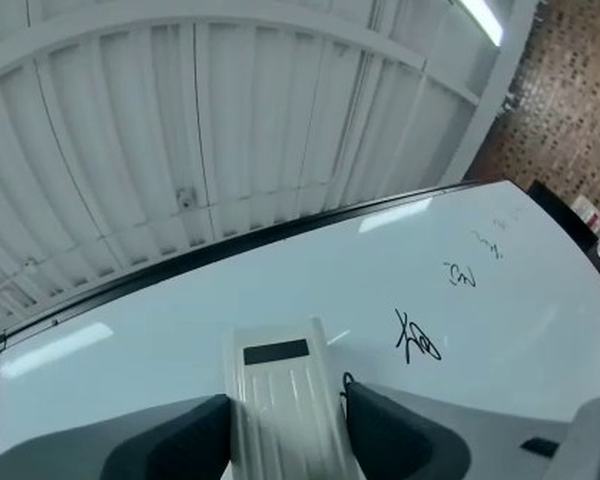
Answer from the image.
The distance between the lens and the point at (x=279, y=229) is 210 millimetres.
The point at (x=148, y=317) and the point at (x=222, y=161) are 1390 millimetres apart.
The point at (x=252, y=128) is at a depth of 1309 millimetres.
Along the camera's viewing axis, the point at (x=110, y=146) is 894 millimetres out.
The point at (x=242, y=449) has a depth from the camera of 57 millimetres.
Relative to the camera, the point at (x=222, y=161) sits at a depth of 1340 millimetres.
Given the point at (x=348, y=197) and the point at (x=148, y=317), the farther one from the lens is the point at (x=348, y=197).
